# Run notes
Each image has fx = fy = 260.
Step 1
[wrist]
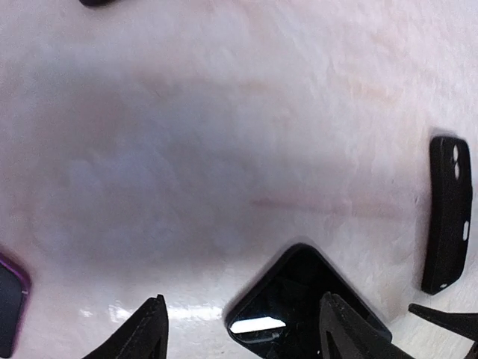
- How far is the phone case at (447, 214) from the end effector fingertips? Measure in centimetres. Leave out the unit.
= 22.2
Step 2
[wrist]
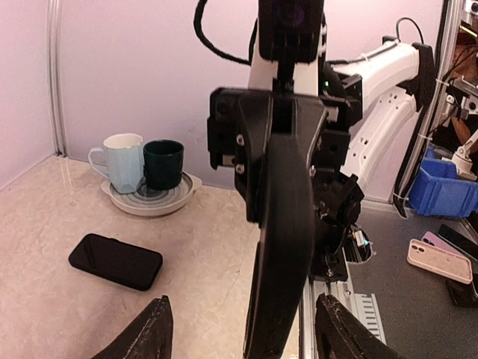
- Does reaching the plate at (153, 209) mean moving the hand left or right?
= left
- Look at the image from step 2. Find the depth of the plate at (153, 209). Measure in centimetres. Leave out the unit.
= 48.1
